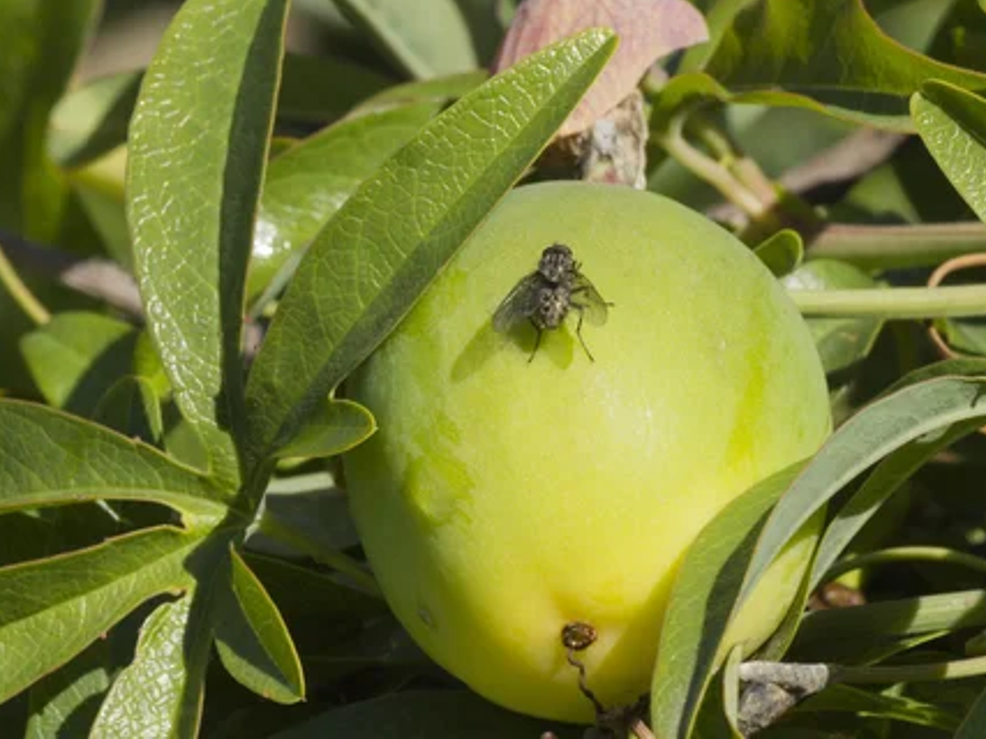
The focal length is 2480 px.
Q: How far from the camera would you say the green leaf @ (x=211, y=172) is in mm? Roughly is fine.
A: ~212 millimetres
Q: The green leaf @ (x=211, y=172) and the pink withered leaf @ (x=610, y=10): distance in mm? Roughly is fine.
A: ~39 millimetres
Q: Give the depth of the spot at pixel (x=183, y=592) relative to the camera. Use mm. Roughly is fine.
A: ~204 millimetres
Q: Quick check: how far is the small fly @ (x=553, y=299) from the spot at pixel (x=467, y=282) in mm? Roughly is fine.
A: ~12 millimetres
